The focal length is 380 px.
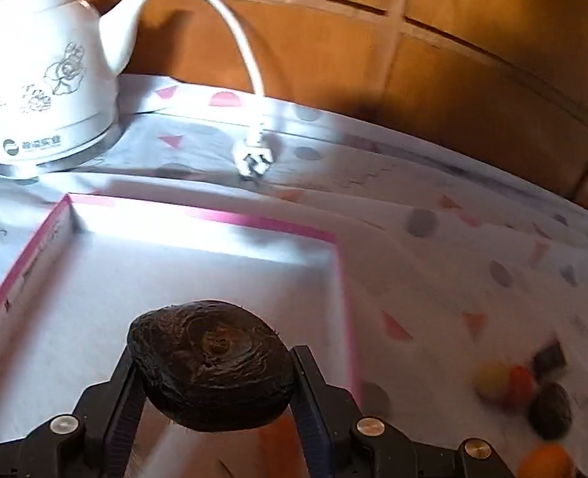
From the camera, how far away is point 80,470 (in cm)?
5.5

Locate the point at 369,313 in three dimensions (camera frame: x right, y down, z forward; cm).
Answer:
(5.2, 4.9, 24.4)

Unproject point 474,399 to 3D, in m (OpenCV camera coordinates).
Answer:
(0.127, 0.103, 0.214)

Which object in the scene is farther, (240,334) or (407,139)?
(407,139)

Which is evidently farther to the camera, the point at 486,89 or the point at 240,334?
the point at 486,89

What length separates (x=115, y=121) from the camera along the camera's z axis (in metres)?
0.33

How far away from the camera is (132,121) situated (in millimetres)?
365

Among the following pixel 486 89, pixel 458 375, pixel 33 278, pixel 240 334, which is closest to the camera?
pixel 240 334

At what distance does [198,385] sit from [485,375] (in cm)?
20.8

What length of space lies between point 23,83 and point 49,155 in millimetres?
73

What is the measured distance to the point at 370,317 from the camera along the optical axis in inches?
9.51

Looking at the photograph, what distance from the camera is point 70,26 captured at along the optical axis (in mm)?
229

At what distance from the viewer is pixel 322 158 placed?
38.2 centimetres

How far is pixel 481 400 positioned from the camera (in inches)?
8.46

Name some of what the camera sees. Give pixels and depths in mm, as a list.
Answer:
- pink-rimmed white tray (207, 215): 235 mm

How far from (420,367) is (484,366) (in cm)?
5.0

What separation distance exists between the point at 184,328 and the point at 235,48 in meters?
0.37

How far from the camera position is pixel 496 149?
0.45 m
